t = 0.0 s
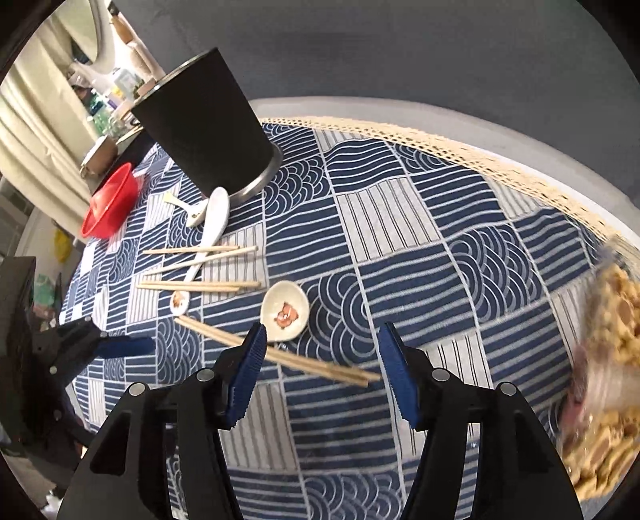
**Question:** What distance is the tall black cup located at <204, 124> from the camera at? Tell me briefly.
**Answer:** The depth is 180 mm.

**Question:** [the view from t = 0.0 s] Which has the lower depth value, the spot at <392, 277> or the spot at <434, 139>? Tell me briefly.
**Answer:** It looks like the spot at <392, 277> is nearer.

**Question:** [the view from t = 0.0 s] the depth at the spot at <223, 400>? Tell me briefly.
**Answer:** Looks like 67 mm.

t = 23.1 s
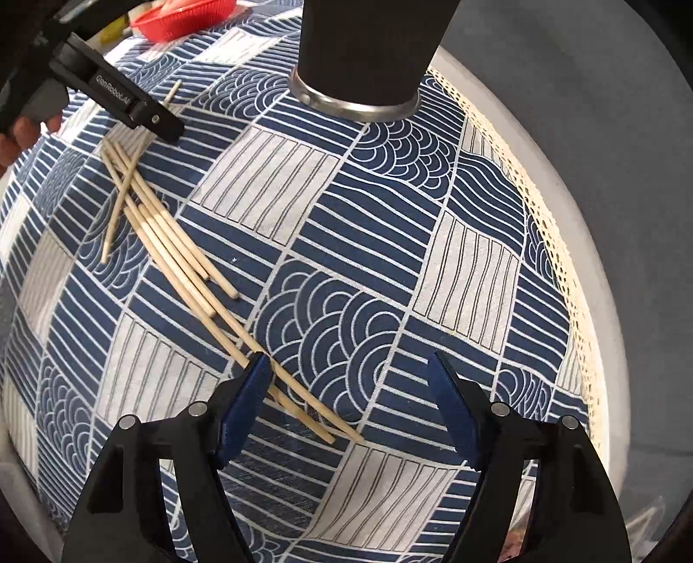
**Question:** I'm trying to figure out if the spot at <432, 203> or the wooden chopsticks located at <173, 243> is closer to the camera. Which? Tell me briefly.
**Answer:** The wooden chopsticks located at <173, 243> are closest.

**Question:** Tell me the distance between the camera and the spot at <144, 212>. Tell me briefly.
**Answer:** Depth: 137 mm.

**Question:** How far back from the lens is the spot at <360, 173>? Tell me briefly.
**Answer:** Maybe 166 mm.

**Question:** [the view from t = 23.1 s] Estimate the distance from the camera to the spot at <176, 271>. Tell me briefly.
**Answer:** 133 mm from the camera.

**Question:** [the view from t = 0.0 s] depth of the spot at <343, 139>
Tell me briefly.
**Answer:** About 257 mm.

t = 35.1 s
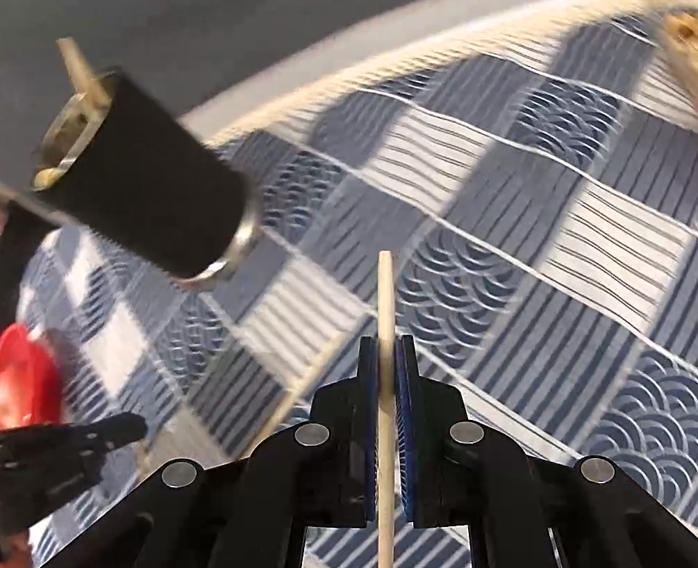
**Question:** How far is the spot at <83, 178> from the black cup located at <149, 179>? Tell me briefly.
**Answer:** ~47 mm

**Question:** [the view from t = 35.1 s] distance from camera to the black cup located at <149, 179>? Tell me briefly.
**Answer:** Around 254 mm.

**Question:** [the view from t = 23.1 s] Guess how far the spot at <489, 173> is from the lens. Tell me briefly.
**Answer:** Close to 187 mm.

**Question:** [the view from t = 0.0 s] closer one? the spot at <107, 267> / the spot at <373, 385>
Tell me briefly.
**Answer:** Looks like the spot at <373, 385>.

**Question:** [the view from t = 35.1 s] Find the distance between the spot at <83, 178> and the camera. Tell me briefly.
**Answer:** Approximately 220 mm.

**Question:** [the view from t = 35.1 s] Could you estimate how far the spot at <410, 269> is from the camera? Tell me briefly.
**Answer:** Its depth is about 268 mm.

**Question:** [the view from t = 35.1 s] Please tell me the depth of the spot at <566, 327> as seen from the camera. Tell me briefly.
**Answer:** Roughly 213 mm.

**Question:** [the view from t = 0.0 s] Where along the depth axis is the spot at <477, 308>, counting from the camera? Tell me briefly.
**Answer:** The camera is 146 mm from the spot at <477, 308>.

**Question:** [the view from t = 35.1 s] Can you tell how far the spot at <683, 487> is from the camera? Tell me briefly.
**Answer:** It's 153 mm away.

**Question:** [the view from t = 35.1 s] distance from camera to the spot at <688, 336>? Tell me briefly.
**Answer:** It's 177 mm away.

